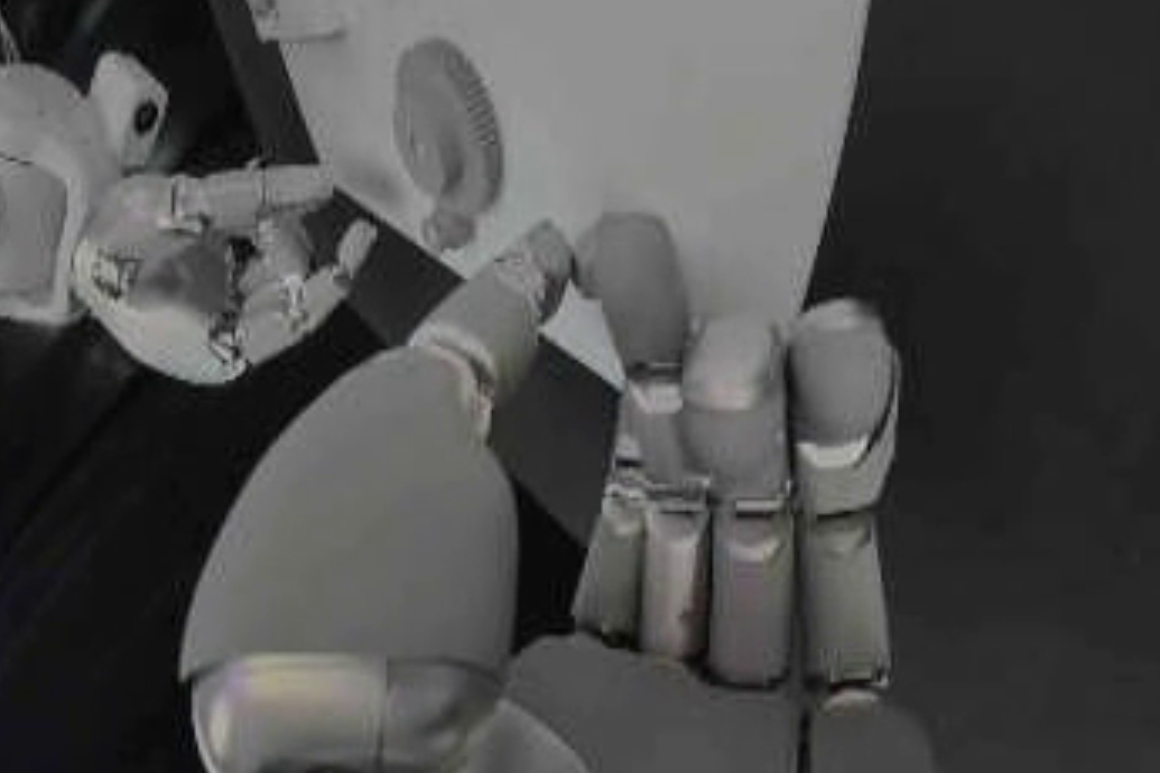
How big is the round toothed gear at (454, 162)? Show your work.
Actual size ≈ 7.6 cm
Edges: (424, 40), (473, 236)
Apparent size = sqrt((473 - 424)^2 + (236 - 40)^2) = 202 px
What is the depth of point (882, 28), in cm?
6.7
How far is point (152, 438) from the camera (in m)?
0.961
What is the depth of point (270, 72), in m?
0.348
